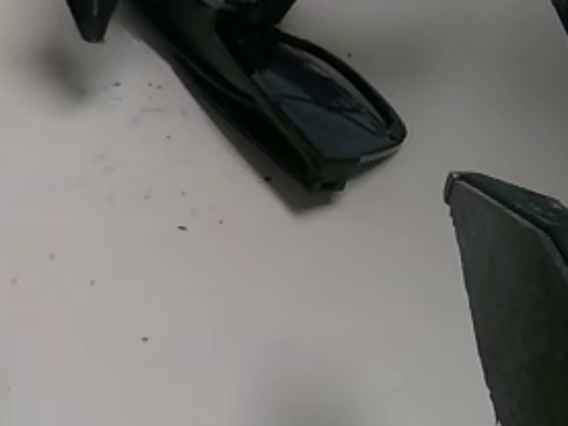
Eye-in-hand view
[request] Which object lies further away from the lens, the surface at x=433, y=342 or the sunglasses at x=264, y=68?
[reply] sunglasses at x=264, y=68
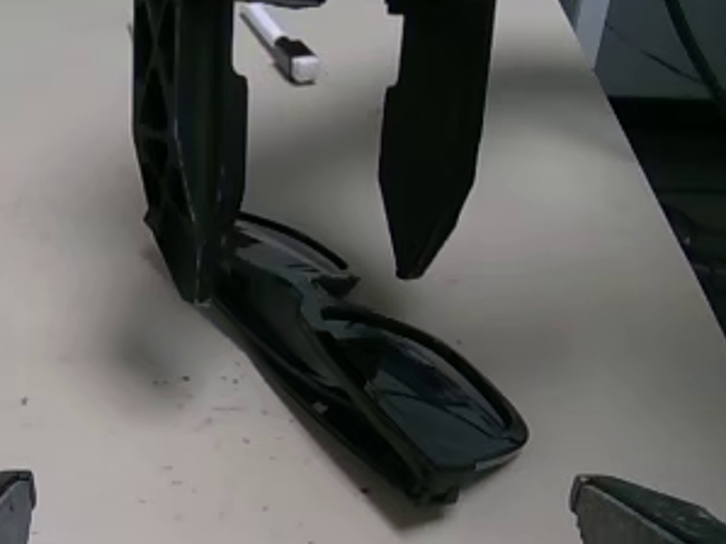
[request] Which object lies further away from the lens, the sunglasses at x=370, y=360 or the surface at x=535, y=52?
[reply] surface at x=535, y=52
